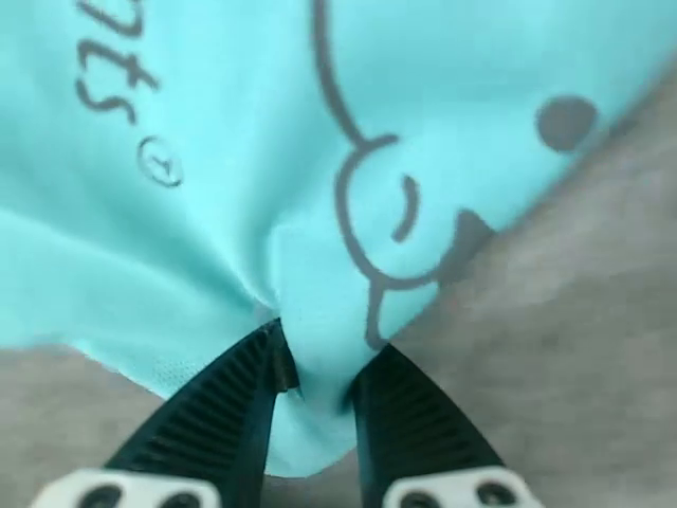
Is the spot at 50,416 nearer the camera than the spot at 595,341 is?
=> No
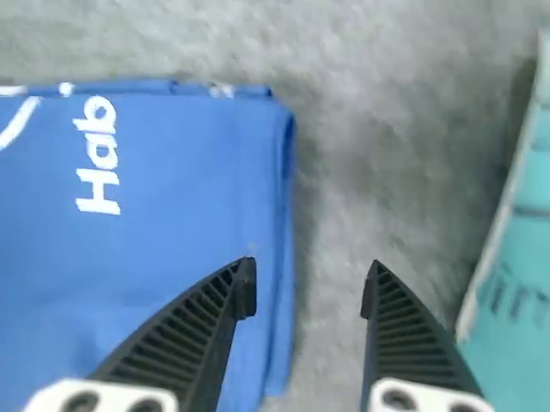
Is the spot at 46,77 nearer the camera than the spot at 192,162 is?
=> No
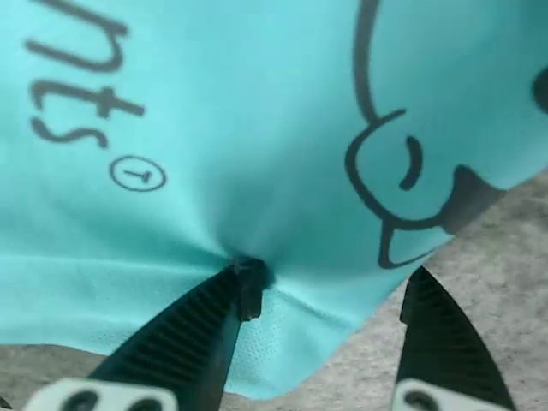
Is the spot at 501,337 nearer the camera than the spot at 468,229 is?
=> No
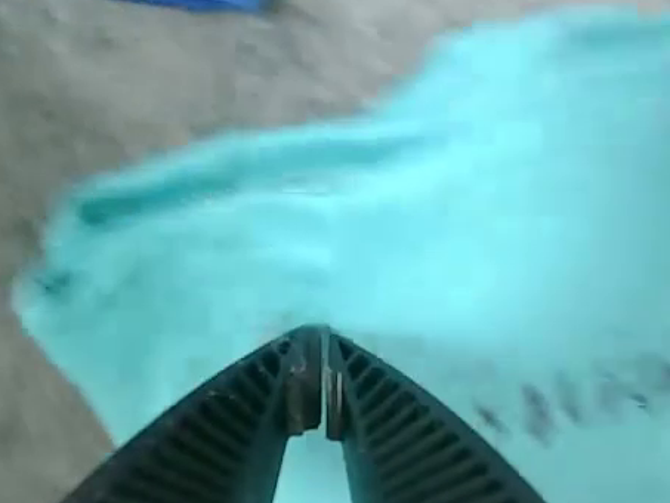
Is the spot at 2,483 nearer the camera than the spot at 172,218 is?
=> No
